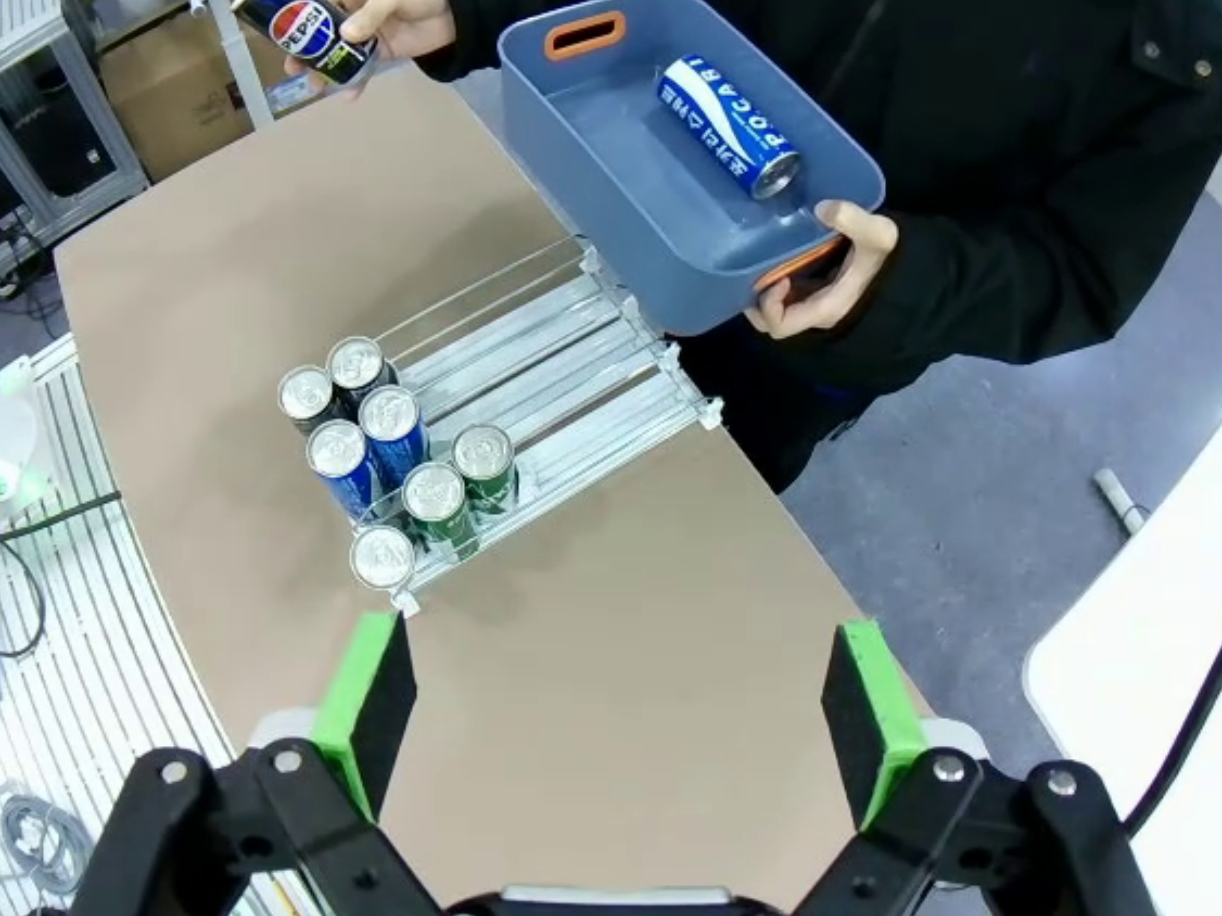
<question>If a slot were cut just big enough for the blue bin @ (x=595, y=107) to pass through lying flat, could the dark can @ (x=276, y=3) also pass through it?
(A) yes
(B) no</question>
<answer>(A) yes</answer>
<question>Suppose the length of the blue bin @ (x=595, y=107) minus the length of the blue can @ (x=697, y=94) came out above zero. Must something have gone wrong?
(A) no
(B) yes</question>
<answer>(A) no</answer>
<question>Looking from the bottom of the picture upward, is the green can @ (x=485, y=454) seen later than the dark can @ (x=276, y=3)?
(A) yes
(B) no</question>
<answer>(B) no</answer>
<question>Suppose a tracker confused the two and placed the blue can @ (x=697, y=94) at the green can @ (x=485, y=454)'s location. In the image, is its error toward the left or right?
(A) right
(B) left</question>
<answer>(B) left</answer>
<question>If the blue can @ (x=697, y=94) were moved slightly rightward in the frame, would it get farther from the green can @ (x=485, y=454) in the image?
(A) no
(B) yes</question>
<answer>(B) yes</answer>
